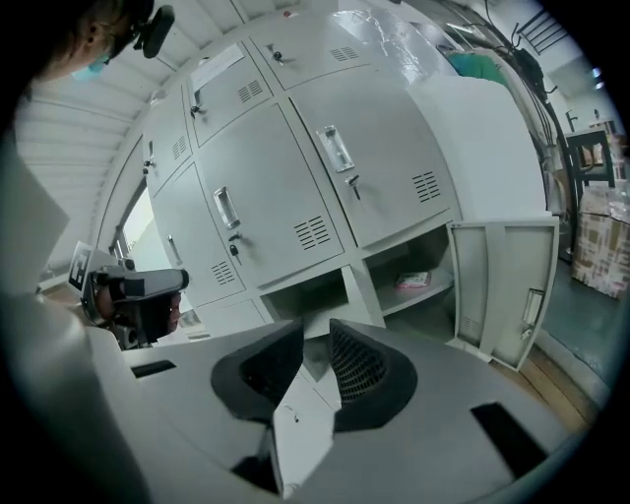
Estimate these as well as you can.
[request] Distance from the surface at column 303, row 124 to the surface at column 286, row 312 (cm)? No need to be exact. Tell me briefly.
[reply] Approximately 58 centimeters.
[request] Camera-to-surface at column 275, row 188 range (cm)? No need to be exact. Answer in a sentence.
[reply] The camera is 32 centimeters from the surface at column 275, row 188.
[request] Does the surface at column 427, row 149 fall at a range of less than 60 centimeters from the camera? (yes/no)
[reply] Yes.
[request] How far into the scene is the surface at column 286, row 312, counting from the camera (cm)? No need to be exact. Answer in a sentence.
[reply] The surface at column 286, row 312 sits about 51 centimeters away.
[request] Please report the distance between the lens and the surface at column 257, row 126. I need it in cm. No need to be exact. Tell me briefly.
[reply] About 30 centimeters from the camera.
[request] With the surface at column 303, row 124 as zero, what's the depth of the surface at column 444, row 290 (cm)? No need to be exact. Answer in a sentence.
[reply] Depth difference is 18 centimeters.
